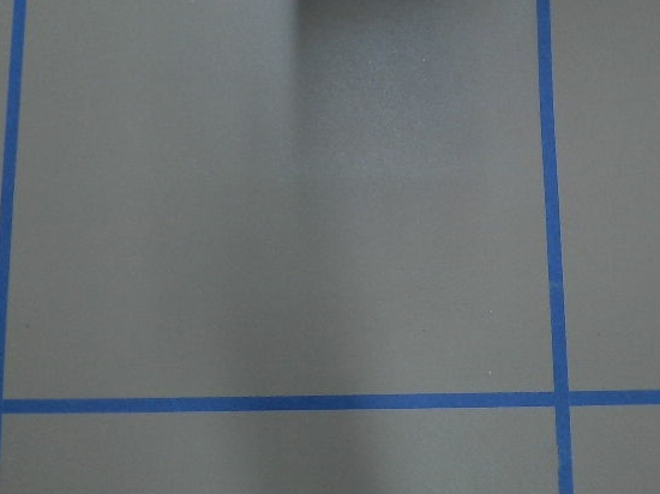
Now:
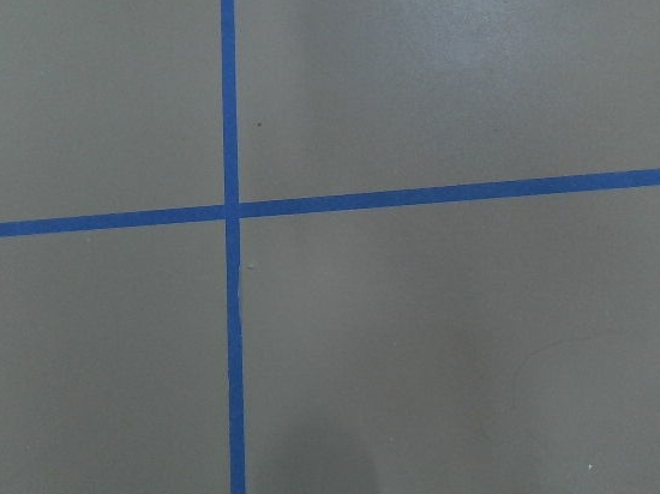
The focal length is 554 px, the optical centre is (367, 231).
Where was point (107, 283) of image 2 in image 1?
out of view
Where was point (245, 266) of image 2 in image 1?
[4, 457]
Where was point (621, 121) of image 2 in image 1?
[342, 347]
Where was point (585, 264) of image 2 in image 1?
[303, 472]
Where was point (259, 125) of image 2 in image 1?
[27, 323]
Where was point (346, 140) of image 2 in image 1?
[106, 345]
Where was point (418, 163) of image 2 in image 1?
[168, 371]
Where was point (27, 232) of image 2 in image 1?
out of view
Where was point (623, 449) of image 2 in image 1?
out of view
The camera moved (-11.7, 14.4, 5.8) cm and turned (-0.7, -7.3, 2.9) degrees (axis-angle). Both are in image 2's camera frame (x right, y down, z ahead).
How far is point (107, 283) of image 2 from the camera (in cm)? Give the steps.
Match in image 1: out of view, so can't triangulate
Depth ≈ 37.8 cm
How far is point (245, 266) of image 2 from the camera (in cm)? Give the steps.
Match in image 1: (4, 457)
Lens distortion: small
Corrected for the turn = (4, 457) rotated by (0.7, 7.3, -2.9) degrees = (109, 449)
Shift in y = 449 − 266 = 183 px
Pixels from centre = 449 − 231 = 218 px
Depth = (focal length × move down − pixels from centre × move ahead) ÷ shift = (554 × 14.4 − 218 × 5.8) ÷ 183 = (7977.6 − 1264.4) ÷ 183 = 6713.2 ÷ 183 = 36.7 cm
